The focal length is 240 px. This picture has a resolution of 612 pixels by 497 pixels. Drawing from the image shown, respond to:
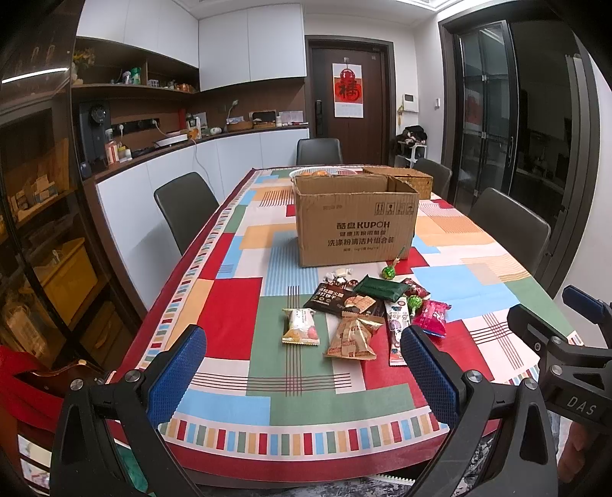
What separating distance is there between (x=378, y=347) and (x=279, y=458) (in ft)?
0.649

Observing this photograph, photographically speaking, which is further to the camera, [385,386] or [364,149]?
[364,149]

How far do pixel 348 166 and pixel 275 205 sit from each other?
2.517ft

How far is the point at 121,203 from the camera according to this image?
31.76 inches

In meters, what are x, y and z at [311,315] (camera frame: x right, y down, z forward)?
(0.013, 0.084, 0.353)

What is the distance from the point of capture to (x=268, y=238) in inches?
23.01

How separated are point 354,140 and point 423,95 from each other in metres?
1.012

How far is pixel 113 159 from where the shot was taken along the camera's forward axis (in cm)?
76.6

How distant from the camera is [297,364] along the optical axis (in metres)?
0.291

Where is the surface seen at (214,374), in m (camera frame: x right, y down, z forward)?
(-0.119, 0.154, 0.275)

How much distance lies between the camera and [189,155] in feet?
4.775

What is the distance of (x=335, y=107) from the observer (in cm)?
221.8

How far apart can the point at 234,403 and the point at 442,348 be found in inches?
11.58

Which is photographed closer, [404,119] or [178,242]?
[178,242]

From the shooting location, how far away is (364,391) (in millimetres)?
249

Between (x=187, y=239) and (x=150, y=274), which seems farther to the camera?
(x=150, y=274)

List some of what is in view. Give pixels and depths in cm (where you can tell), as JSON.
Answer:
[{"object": "white basket", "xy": [321, 173]}, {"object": "open cardboard box", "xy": [354, 226], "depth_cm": 42.0}]

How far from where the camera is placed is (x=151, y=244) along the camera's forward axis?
1.056m
